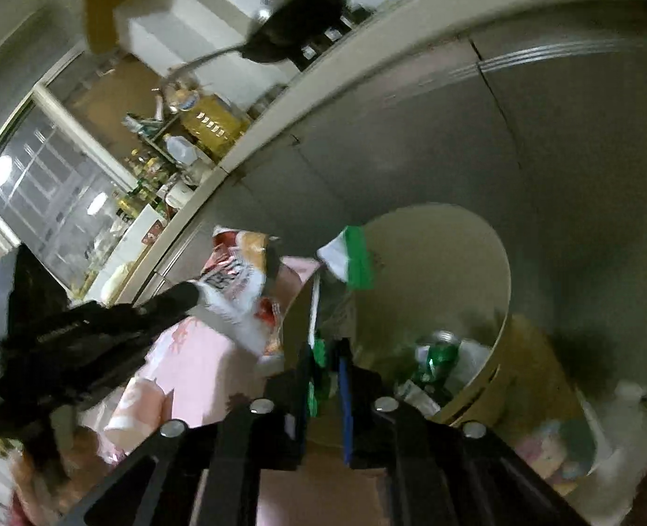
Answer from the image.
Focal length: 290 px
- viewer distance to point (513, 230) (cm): 29.6
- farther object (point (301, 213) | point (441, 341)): point (301, 213)
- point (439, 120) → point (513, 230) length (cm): 15.9
